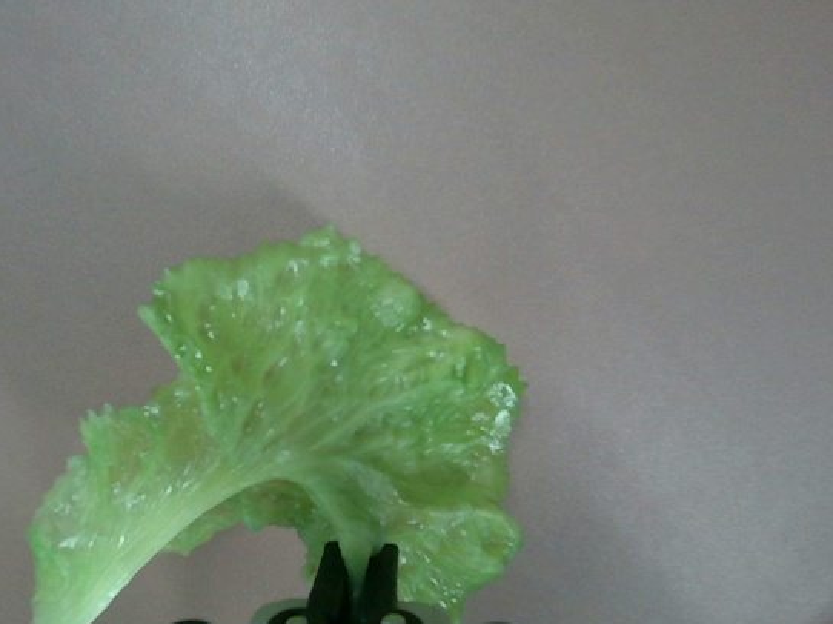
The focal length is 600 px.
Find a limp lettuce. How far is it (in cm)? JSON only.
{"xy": [332, 411], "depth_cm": 14.7}
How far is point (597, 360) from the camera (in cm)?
21.8
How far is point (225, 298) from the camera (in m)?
0.148
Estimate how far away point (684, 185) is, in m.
0.207
